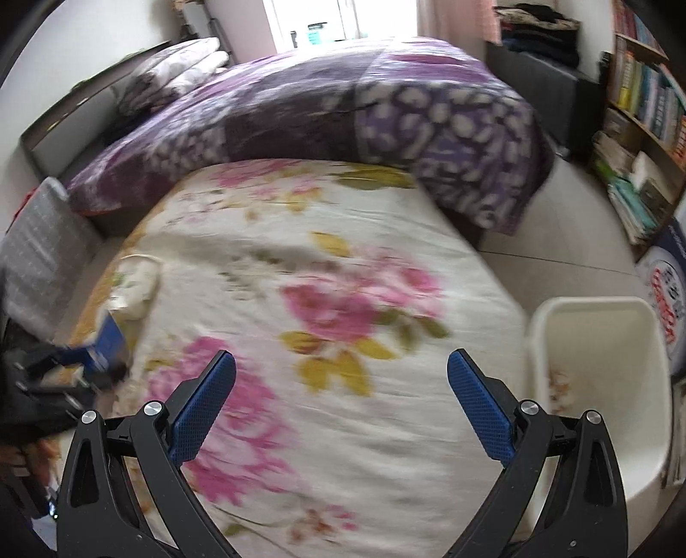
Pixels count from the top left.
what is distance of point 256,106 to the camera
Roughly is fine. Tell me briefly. Looking through the camera, point 256,106 is about 15 in away.
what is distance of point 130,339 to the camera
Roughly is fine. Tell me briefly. Looking through the camera, point 130,339 is about 10 in away.
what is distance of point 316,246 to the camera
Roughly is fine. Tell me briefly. Looking through the camera, point 316,246 is about 10 in away.
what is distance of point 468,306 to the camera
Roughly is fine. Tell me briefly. Looking through the camera, point 468,306 is about 8 in away.
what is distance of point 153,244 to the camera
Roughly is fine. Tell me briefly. Looking through the camera, point 153,244 is about 13 in away.
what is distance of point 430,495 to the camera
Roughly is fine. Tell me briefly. Looking through the camera, point 430,495 is about 5 in away.
